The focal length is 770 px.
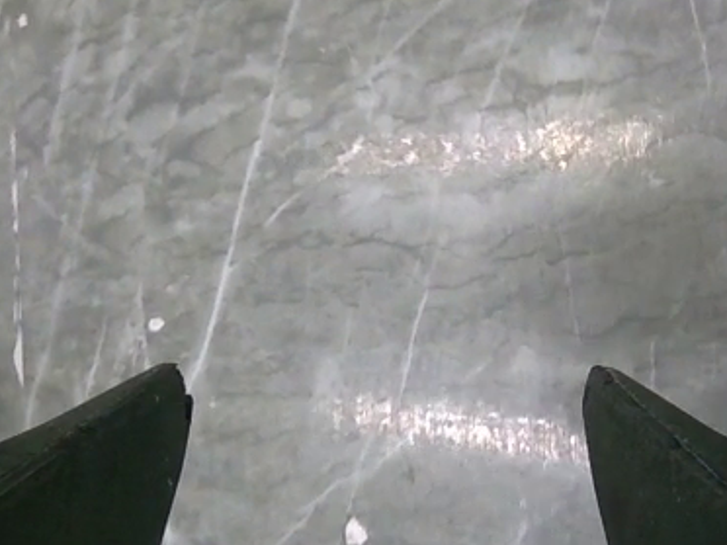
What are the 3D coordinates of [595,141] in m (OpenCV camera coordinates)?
(0.059, -0.033, 0.192)

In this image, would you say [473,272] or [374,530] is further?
[374,530]

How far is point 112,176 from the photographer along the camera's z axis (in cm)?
29.6

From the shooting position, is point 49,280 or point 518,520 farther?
point 49,280

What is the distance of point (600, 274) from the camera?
192 millimetres

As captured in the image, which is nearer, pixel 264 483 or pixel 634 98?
pixel 634 98

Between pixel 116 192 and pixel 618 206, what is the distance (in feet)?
0.621

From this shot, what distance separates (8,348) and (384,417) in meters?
0.192

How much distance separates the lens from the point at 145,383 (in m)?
0.131

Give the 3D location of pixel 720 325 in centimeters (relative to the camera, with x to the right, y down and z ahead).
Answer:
(8.4, 1.2, 17.6)

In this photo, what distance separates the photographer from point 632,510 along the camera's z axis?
0.114 metres

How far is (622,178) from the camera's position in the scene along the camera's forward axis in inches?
7.39

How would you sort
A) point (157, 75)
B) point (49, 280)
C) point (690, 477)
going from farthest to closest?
point (49, 280) > point (157, 75) > point (690, 477)

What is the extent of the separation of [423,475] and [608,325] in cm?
7.2

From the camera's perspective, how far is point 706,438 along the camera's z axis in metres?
0.101

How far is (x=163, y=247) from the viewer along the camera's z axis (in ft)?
0.922

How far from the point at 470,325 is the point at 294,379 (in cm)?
6.7

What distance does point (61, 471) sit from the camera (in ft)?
0.323

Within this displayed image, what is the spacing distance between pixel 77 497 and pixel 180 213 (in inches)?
7.17

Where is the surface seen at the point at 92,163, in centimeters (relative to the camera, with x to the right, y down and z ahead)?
(-10.3, -4.2, 30.1)

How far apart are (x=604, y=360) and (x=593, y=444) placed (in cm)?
5.6

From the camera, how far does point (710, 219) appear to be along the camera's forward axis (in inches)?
6.95

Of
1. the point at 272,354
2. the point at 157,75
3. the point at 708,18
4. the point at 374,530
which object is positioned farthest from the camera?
the point at 157,75
